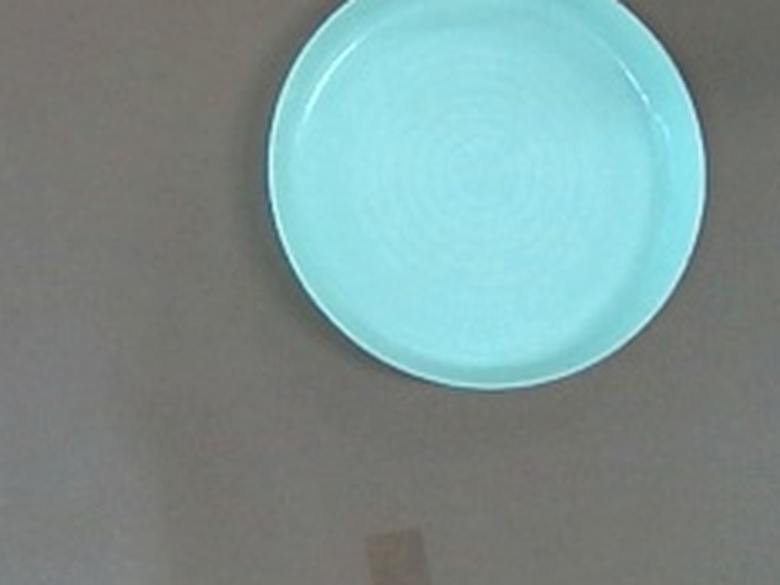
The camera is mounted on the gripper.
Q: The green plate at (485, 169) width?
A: 18.7 centimeters
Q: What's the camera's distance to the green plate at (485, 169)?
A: 56.4 centimeters
